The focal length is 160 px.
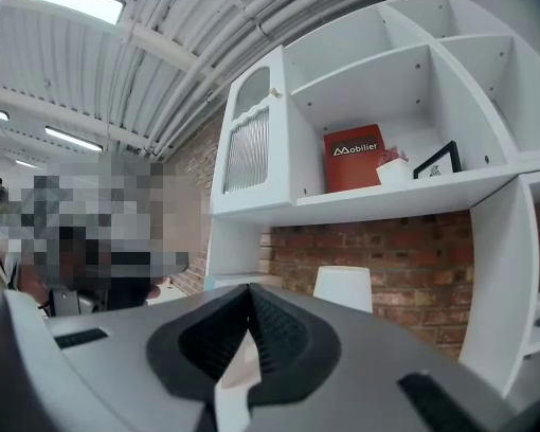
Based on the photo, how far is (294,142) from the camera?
14.09 inches

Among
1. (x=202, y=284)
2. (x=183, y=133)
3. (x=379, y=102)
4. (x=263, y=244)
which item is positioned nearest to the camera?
(x=379, y=102)

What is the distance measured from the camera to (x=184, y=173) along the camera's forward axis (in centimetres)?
160.0

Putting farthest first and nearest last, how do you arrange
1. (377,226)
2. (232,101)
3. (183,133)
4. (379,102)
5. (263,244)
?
(183,133)
(263,244)
(232,101)
(377,226)
(379,102)

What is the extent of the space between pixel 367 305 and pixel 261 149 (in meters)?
0.432

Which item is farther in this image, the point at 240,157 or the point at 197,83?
the point at 197,83

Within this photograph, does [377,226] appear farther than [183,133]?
No

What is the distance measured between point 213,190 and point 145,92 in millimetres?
2220

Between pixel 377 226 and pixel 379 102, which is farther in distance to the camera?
pixel 377 226

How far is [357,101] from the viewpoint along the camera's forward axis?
37.0 centimetres

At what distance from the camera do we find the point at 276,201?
0.327 meters

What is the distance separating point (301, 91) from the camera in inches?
14.33

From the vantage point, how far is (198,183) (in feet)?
4.265

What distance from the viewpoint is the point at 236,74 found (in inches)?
40.72

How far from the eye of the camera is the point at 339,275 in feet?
0.992

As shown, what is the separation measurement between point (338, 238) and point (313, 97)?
45.5cm

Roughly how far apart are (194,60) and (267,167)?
1603 mm

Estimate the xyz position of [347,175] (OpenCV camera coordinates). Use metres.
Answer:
(0.219, -0.111, 0.419)

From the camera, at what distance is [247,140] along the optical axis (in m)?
0.446

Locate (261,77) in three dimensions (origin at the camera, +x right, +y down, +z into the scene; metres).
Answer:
(-0.020, -0.510, 0.469)

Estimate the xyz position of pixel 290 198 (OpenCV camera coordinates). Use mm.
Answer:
(41, -34, 312)

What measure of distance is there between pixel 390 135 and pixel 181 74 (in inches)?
80.50

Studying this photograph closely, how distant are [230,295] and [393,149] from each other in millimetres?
342
